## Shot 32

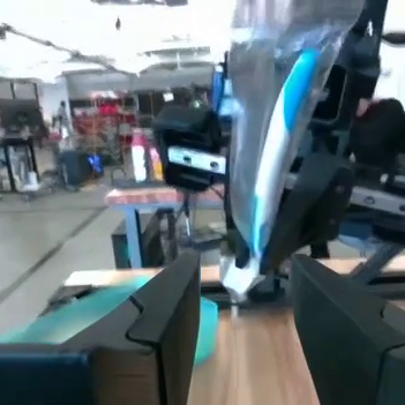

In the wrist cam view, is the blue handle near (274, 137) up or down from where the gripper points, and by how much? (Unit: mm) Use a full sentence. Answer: In the tool frame, the up-or-down offset from the tool line to the blue handle near (274, 137) is 37 mm up.
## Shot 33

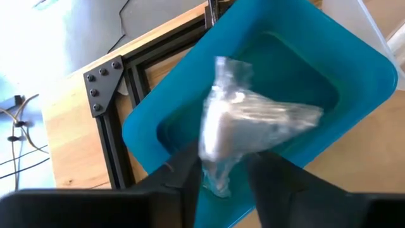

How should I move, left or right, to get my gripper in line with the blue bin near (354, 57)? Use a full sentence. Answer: From the hand's current position, the blue bin near (354, 57) is to the right.
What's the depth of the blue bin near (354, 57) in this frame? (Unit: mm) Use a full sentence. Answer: The distance from the camera to the blue bin near (354, 57) comes out to 142 mm.
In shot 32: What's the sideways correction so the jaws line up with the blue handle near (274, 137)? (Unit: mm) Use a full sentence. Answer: To be in line with the blue handle near (274, 137), the fingertips should slide 9 mm to the right.
